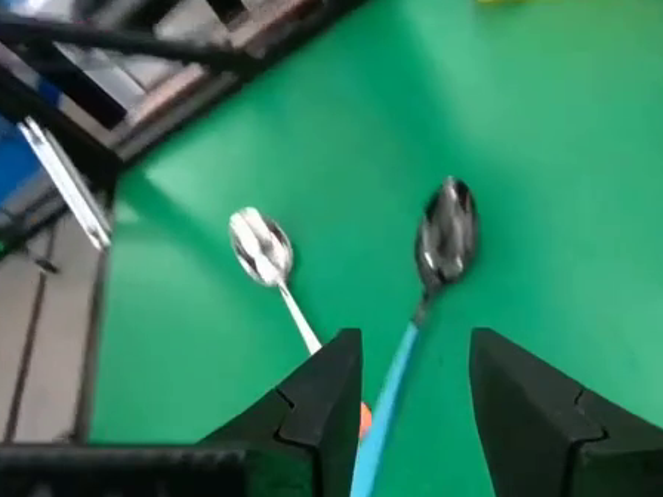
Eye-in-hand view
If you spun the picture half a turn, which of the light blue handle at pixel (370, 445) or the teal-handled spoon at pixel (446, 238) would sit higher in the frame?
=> the light blue handle
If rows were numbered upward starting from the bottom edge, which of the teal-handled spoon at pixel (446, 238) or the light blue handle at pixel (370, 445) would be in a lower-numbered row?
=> the light blue handle
